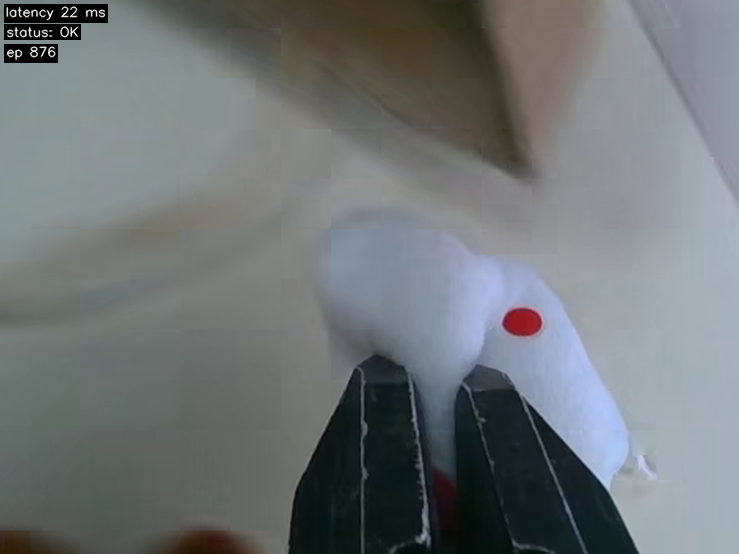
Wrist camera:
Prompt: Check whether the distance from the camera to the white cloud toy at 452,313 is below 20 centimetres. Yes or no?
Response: Yes

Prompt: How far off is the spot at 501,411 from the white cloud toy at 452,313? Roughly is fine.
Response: Best guess: 2 centimetres.

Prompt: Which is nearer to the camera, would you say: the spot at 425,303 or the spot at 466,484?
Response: The spot at 466,484 sits closer.

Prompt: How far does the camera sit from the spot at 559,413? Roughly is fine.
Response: Roughly 10 centimetres from the viewpoint.

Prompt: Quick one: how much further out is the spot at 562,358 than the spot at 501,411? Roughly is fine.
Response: 3 centimetres.

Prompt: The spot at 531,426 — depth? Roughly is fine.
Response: Its depth is about 7 centimetres.

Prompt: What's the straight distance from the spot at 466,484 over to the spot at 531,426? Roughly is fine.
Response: About 1 centimetre.

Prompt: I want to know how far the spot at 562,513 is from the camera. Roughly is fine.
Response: 6 centimetres.

